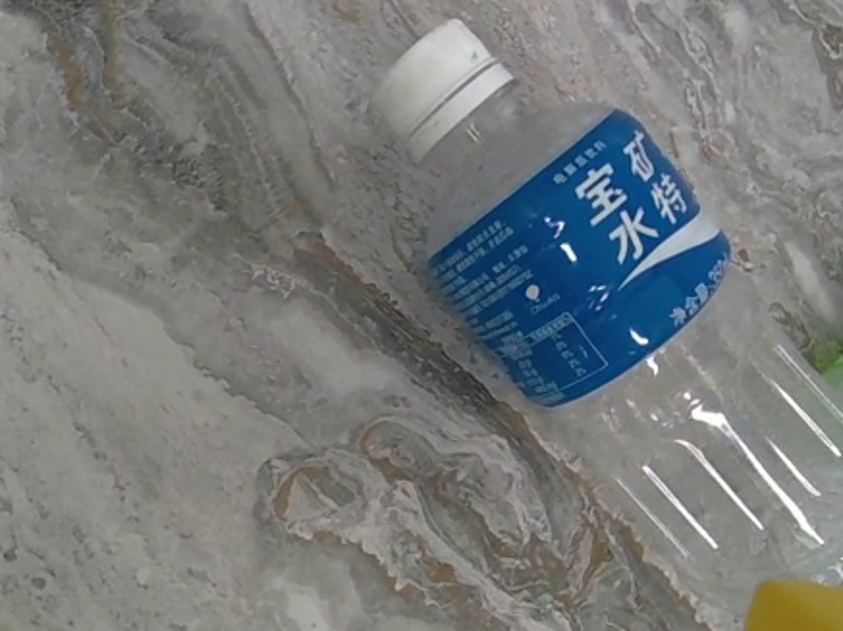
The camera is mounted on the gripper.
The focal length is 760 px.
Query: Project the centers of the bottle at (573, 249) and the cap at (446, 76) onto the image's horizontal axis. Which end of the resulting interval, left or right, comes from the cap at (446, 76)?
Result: left
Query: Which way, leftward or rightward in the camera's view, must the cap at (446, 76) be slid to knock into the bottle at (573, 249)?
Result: rightward
